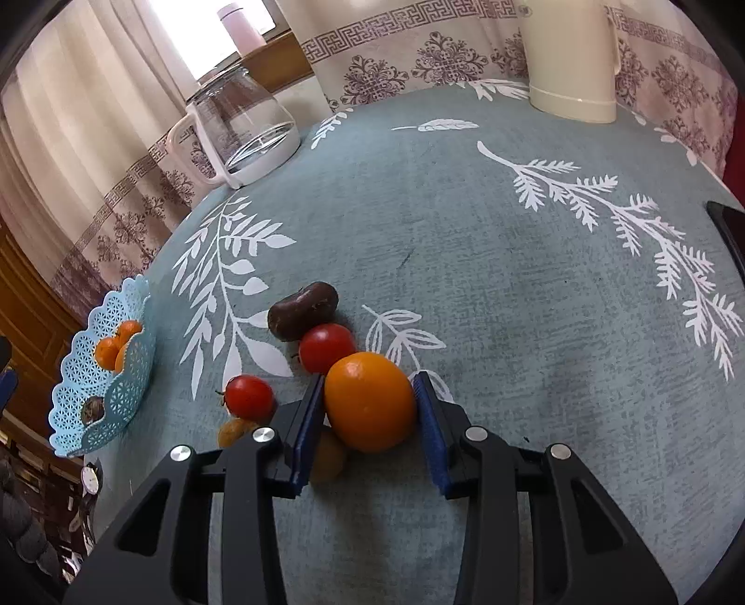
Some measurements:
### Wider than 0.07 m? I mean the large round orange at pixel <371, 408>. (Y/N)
N

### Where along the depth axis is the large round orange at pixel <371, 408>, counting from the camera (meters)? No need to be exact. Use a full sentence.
The estimated depth of the large round orange at pixel <371, 408> from the camera is 0.10 m.

